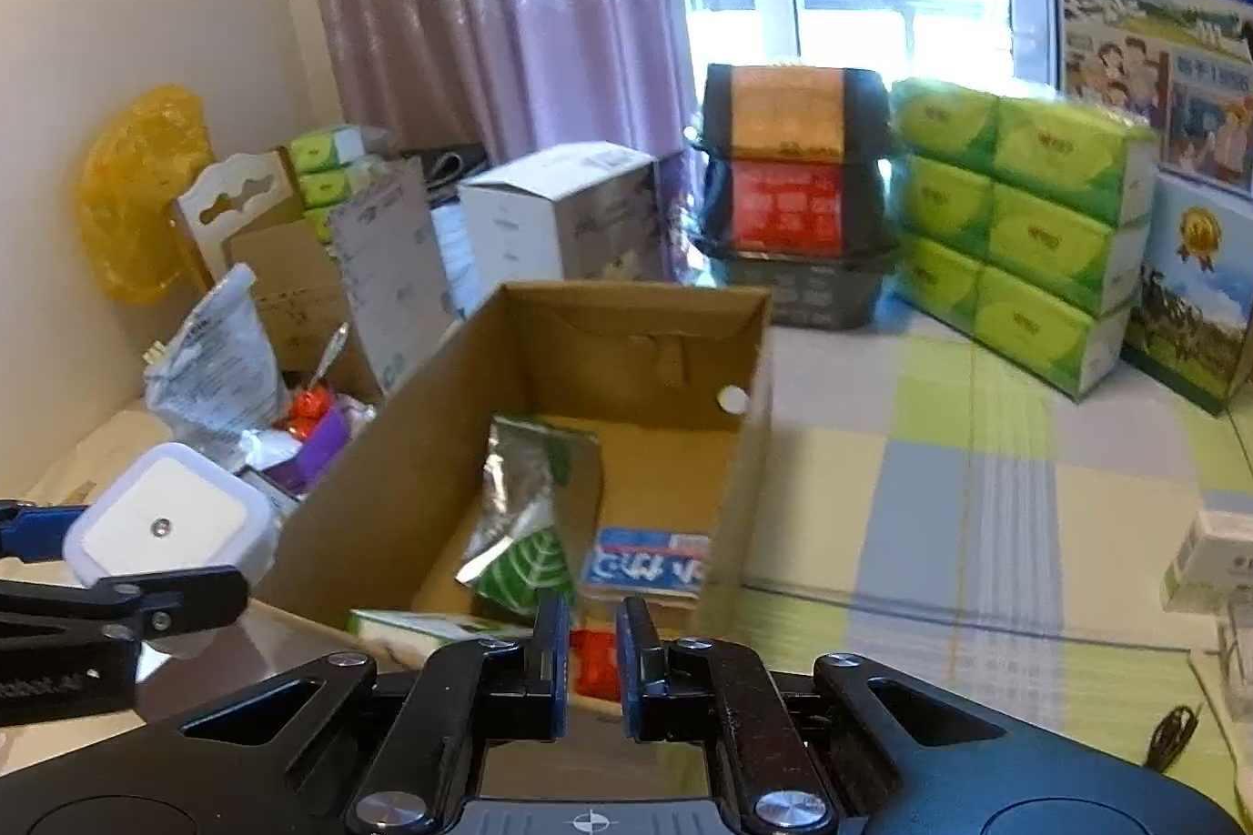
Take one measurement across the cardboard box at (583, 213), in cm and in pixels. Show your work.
True size ~ 17.8 cm
Endpoints: (465, 222), (656, 208)
Size in pixels = sqrt((656 - 465)**2 + (222 - 208)**2) = 192 px
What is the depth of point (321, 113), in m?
1.780
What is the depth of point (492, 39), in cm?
140.4
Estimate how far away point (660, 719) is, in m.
0.094
